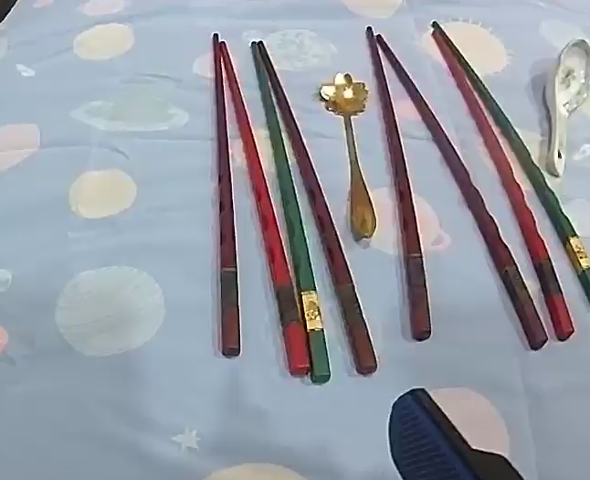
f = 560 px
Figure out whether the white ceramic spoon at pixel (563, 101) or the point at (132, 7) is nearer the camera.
white ceramic spoon at pixel (563, 101)
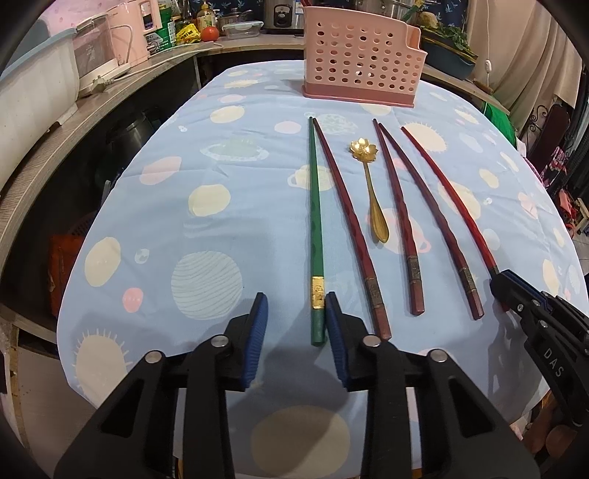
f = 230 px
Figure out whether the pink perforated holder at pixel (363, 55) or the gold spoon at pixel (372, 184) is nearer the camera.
gold spoon
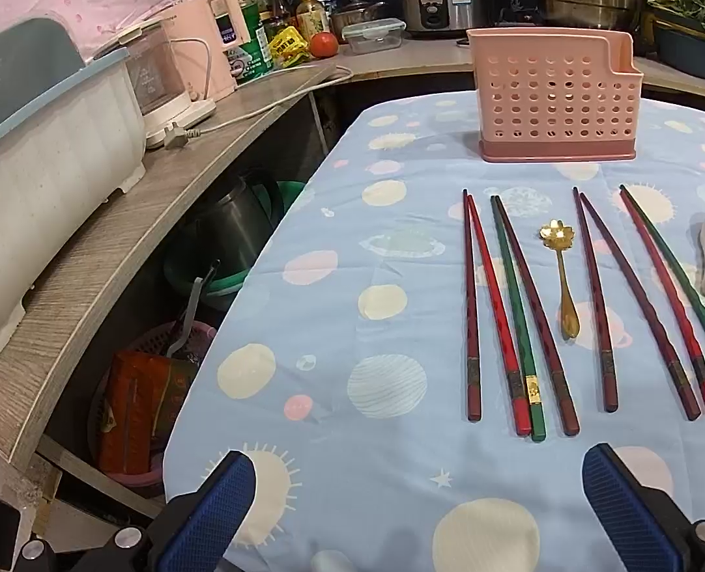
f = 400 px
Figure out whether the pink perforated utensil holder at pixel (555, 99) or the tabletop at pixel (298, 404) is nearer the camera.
tabletop
